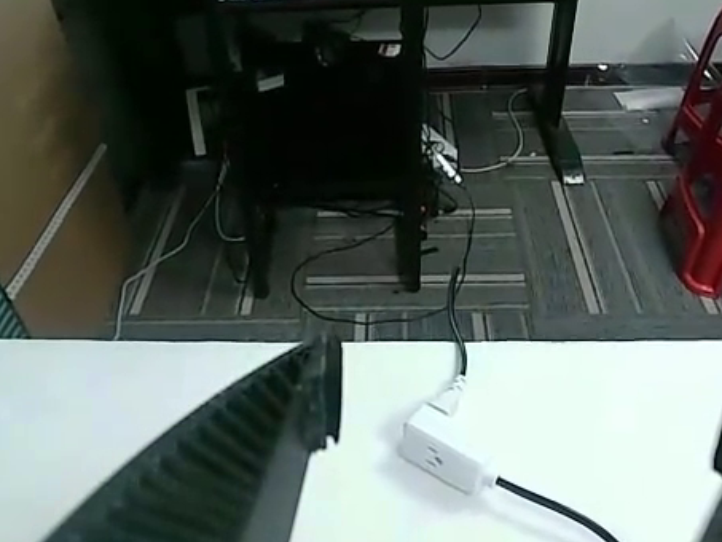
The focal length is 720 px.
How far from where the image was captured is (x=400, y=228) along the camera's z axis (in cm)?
148.8

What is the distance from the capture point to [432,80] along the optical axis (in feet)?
6.887

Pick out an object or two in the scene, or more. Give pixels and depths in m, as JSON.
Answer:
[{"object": "small white socket", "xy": [434, 451], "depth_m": 0.389}]

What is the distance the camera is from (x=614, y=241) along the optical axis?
1.537 metres

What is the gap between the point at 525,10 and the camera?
1946mm

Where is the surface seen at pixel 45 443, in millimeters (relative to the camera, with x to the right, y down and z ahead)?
(-188, 103, 441)

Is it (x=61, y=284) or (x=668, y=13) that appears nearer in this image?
(x=61, y=284)

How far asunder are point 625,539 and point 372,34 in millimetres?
1383

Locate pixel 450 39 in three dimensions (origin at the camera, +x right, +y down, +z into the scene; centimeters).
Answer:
(25.4, -66.0, 201.9)

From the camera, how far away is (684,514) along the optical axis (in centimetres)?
37.6

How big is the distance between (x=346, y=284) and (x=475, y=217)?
35.2cm

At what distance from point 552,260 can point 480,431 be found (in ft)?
3.754

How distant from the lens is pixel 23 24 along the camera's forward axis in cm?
125.6

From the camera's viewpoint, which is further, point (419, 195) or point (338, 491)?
point (419, 195)

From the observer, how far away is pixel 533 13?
1951 mm

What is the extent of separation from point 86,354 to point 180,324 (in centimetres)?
99.5

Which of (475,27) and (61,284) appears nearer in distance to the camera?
(61,284)

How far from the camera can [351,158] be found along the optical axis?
5.057ft
